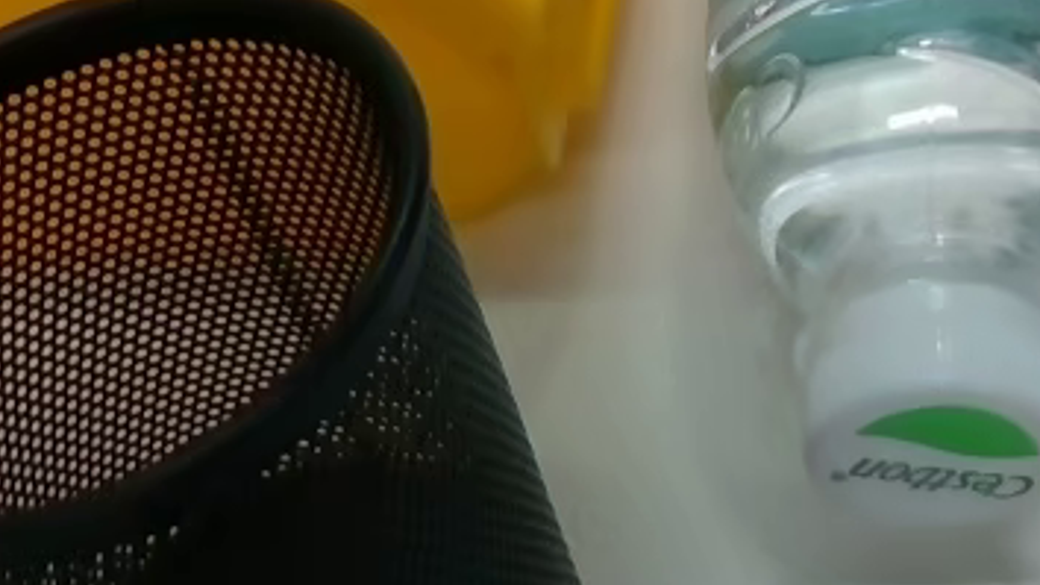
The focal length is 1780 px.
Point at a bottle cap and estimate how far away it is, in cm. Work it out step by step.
Pixel: (941, 421)
Edge pixels: (935, 280), (935, 524)
Size in pixels = 524 - 280 = 244 px
Actual size ≈ 3.3 cm
Depth = focal length × actual size / size in pixels = 1780 × 3.3 / 244 = 24.1 cm
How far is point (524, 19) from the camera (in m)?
0.26
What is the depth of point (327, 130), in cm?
21.7
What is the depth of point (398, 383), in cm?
18.3
